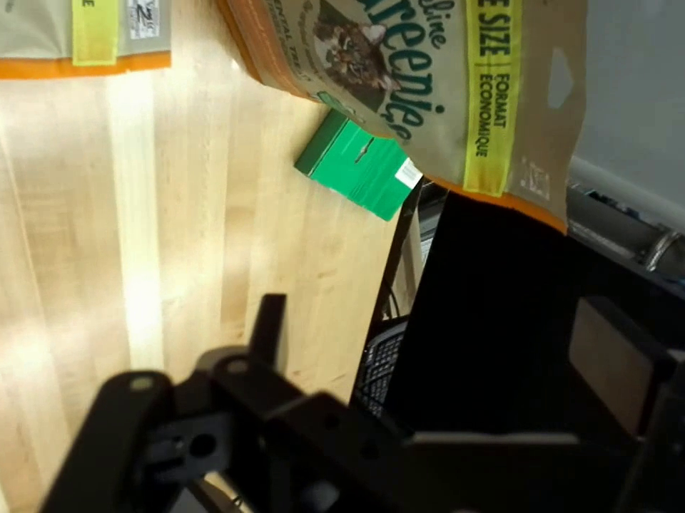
Is the green box at [361, 170] at a shallower depth than the point at [245, 104]? (yes/no)

No

Which one is farther, camera-wise: the point at [478, 175] or the point at [676, 376]?

The point at [478, 175]

The point at [367, 49] or the point at [168, 128], which one's closer?

The point at [367, 49]

